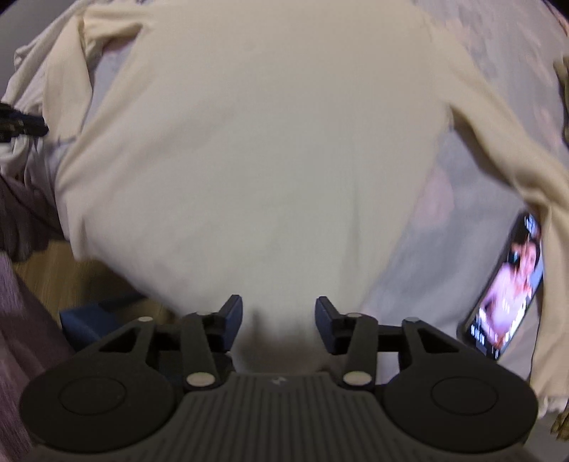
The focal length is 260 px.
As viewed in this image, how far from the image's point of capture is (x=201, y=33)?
0.28 m

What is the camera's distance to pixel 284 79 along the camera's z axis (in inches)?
10.37

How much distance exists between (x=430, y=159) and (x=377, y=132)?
6.4 cm

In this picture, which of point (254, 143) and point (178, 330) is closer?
point (178, 330)

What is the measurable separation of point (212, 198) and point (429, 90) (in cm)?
28.9

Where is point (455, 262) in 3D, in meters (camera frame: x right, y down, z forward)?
(0.182, 0.024, 0.229)

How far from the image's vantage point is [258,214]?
0.24 metres

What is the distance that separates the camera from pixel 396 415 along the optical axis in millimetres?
43

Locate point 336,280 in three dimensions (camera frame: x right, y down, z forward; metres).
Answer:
(0.051, 0.037, 0.230)

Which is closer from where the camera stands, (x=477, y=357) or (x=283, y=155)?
(x=477, y=357)

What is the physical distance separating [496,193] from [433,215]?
10.2 centimetres

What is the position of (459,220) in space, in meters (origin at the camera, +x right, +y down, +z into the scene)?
(0.190, -0.021, 0.233)

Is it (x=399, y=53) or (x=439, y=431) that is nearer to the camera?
(x=439, y=431)

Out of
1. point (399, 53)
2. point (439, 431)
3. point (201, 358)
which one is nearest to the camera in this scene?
point (439, 431)

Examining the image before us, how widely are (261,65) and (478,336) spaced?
39.9cm

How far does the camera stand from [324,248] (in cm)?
23.6

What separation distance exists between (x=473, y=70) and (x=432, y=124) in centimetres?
15.7

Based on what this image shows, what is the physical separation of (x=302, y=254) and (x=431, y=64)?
0.31 m

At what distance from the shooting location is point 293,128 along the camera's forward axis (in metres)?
0.26

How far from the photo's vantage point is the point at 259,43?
0.27 meters

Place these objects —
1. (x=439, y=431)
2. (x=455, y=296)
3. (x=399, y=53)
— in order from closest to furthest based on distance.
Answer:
(x=439, y=431), (x=455, y=296), (x=399, y=53)

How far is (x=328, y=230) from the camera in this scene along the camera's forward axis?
0.783ft

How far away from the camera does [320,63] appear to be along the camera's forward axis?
26.4cm
